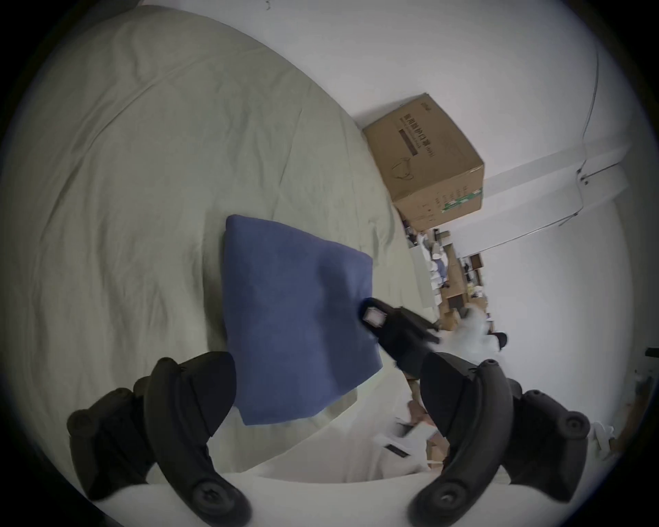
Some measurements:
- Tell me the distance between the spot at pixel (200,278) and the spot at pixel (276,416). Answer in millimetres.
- 138mm
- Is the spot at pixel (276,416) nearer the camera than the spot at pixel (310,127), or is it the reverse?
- The spot at pixel (276,416)
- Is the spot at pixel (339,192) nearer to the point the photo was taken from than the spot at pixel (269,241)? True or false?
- False
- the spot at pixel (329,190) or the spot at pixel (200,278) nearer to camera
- The spot at pixel (200,278)
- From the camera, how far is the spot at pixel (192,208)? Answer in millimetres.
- 149mm
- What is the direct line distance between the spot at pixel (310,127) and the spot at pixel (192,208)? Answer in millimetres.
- 366mm
